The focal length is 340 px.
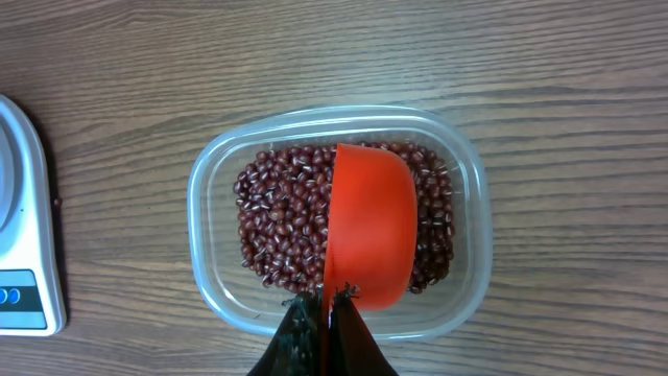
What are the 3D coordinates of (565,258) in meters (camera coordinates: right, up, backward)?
(0.151, -0.047, -0.217)

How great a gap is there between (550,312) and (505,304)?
2.8cm

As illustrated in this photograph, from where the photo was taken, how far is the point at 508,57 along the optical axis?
22.0cm

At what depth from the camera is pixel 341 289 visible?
10.5 cm

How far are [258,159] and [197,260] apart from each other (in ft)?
0.227

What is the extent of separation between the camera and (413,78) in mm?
232

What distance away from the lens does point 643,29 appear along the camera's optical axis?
204 mm

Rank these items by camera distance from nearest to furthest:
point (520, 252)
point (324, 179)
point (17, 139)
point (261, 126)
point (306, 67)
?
point (261, 126)
point (324, 179)
point (520, 252)
point (306, 67)
point (17, 139)

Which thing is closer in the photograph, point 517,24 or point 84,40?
point 517,24

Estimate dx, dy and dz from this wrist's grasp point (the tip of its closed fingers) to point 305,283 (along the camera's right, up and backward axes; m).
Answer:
(-0.016, -0.025, -0.113)

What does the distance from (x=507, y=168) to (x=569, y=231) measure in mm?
55

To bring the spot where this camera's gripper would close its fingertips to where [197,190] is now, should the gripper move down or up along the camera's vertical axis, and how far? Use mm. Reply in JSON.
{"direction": "up", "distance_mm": 32}

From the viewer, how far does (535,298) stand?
0.726 feet

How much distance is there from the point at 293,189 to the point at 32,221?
0.238 metres

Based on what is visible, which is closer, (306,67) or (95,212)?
(306,67)

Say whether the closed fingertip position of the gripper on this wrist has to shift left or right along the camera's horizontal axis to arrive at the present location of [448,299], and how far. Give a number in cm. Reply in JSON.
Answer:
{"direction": "right", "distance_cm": 6.0}

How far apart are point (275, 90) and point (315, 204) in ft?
0.337

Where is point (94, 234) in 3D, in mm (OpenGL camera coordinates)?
(-207, -42, -293)

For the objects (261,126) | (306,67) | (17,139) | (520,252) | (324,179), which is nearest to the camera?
(261,126)

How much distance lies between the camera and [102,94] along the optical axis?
28.6 centimetres

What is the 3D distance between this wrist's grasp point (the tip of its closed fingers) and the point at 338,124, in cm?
10.2

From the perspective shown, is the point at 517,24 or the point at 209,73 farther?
the point at 209,73

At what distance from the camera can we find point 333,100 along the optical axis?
244 millimetres

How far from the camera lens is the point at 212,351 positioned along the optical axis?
27.3 cm

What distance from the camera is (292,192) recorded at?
0.205 meters

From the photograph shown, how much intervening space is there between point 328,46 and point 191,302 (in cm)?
22.7

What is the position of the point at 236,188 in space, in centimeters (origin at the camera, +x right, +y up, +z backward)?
(-6.0, -0.1, -21.5)
